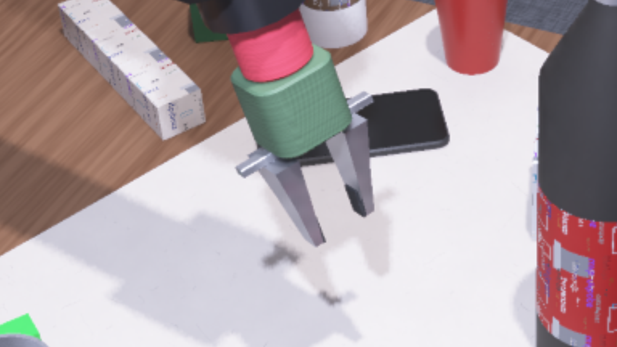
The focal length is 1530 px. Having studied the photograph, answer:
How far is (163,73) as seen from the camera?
1.295m

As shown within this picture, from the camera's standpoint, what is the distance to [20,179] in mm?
1260

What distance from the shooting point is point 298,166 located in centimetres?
92.7

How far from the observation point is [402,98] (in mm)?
1285

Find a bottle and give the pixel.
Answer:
(606, 187)

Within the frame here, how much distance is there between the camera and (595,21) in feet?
2.868

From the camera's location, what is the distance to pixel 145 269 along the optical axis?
116.4 centimetres

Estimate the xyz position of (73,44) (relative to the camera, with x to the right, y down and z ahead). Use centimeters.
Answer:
(-21.5, -11.8, 140.0)

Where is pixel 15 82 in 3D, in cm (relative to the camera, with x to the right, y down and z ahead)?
(-26.1, -8.1, 136.5)

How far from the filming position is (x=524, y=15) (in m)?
2.617

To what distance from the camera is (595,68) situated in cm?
87.8
